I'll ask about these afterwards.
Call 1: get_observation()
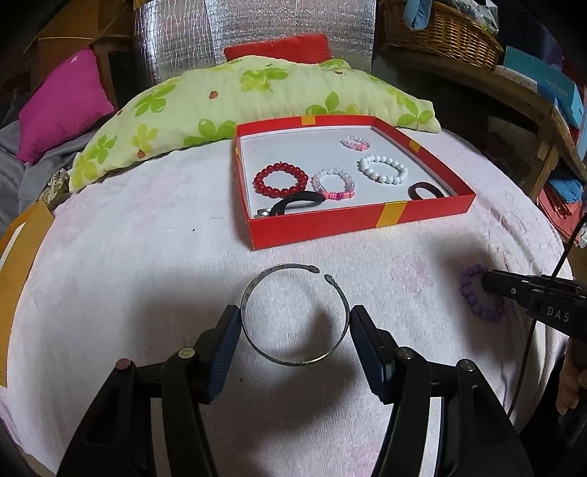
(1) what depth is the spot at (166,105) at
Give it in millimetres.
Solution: 310
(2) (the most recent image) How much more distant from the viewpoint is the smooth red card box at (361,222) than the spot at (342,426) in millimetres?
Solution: 87
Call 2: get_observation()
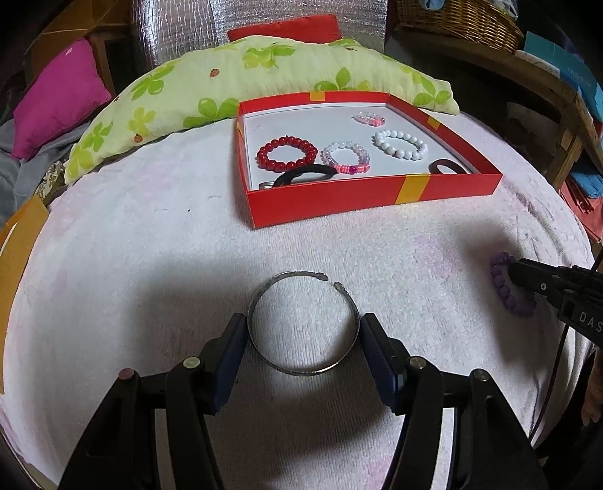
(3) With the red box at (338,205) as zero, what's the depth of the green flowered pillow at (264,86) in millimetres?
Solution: 140
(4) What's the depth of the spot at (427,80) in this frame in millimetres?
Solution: 335
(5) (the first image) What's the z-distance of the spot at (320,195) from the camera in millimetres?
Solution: 221
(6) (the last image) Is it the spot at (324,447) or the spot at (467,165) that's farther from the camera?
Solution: spot at (467,165)
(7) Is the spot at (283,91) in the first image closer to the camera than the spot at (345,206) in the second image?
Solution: no
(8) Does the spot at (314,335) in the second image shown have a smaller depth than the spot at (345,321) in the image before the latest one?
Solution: yes
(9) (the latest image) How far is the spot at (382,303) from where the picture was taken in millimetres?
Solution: 129
